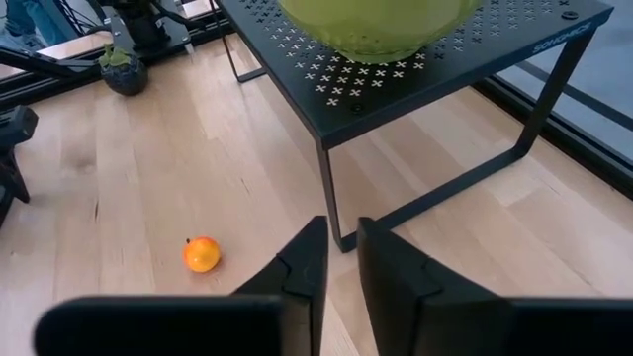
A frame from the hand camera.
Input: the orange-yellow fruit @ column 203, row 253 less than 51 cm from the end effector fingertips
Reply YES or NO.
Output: YES
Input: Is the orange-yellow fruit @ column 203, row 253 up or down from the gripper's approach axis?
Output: down
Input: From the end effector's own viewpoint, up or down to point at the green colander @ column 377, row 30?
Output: up
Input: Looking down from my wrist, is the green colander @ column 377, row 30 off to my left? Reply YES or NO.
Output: NO
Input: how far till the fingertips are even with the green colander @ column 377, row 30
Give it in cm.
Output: 7.8 cm
